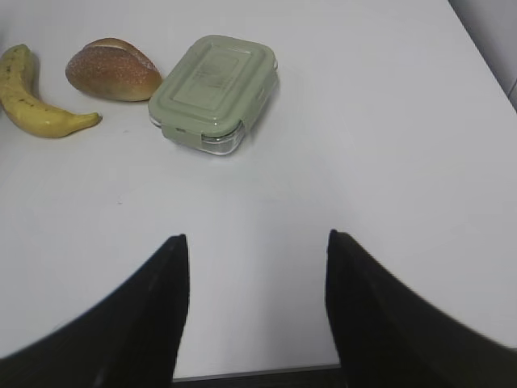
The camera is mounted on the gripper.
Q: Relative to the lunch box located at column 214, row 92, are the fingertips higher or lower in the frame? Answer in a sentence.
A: In the frame, the fingertips appear lower than the lunch box located at column 214, row 92.
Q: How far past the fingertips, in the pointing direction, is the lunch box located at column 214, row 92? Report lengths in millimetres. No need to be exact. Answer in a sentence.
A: In the gripper's forward direction, the gap from the tips to the lunch box measures 310 mm.
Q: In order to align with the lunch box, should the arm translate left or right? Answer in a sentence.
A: The side of the gripper that the lunch box is on is the left.
